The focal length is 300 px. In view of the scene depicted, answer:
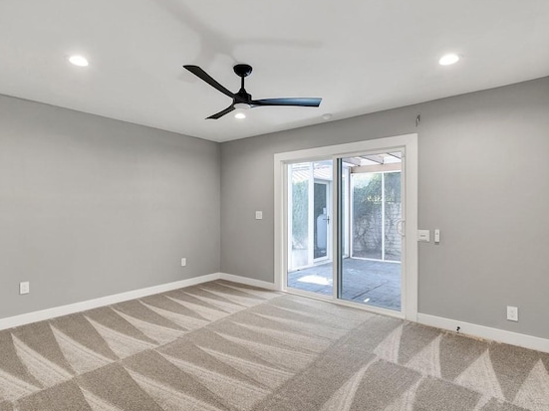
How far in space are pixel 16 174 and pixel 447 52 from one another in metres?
4.45

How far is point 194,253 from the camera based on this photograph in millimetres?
5201

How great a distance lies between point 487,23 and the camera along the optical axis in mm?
2120

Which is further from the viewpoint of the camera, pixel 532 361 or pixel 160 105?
pixel 160 105

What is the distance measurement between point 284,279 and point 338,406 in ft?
9.27

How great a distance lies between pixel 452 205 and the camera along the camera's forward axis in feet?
11.2

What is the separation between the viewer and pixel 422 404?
2.11 metres

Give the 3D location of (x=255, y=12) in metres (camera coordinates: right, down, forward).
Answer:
(-0.12, -1.23, 1.93)

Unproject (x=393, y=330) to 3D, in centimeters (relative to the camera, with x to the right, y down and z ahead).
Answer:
(128, 136, 335)

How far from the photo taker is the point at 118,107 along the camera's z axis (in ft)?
12.2

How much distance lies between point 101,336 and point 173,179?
8.45 ft

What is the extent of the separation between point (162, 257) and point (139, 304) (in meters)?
0.83

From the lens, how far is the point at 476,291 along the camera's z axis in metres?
3.26

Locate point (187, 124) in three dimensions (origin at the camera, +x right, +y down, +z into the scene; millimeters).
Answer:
(-1302, -1207, 4500)

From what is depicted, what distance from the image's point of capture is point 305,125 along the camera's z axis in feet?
15.1

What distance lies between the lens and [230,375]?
7.88 feet

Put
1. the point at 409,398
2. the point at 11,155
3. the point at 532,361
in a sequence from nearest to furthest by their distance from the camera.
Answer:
the point at 409,398, the point at 532,361, the point at 11,155

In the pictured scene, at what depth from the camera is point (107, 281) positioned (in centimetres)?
406

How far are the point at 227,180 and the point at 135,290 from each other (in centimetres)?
240

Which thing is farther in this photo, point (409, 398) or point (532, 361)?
point (532, 361)

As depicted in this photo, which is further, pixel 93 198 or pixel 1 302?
pixel 93 198

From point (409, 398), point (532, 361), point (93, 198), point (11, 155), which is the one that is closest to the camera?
point (409, 398)

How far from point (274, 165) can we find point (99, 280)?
3.03 m
